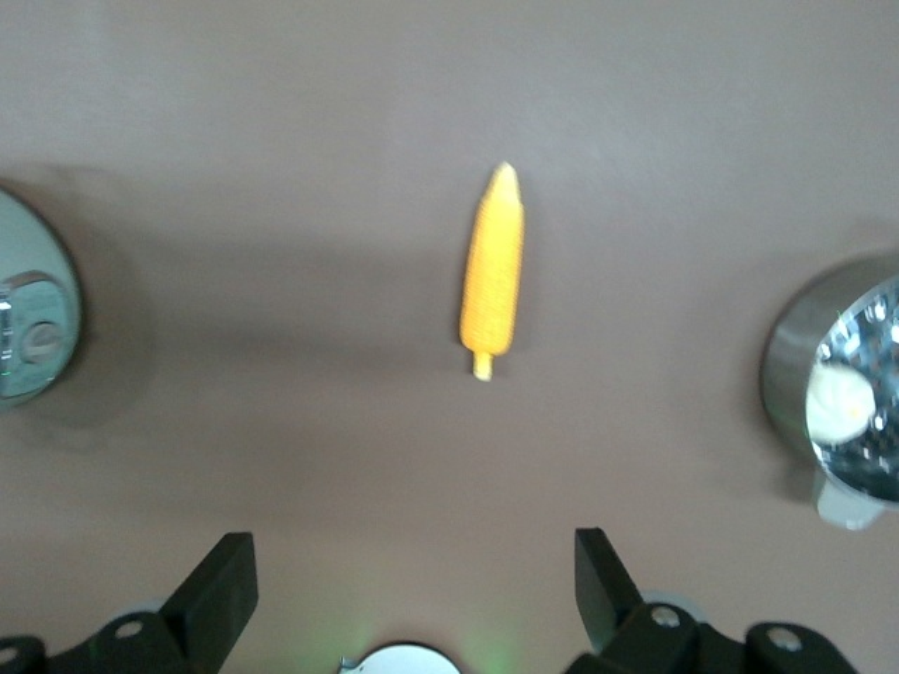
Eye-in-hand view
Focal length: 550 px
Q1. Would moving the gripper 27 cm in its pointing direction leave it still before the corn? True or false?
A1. true

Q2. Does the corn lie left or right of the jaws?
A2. right

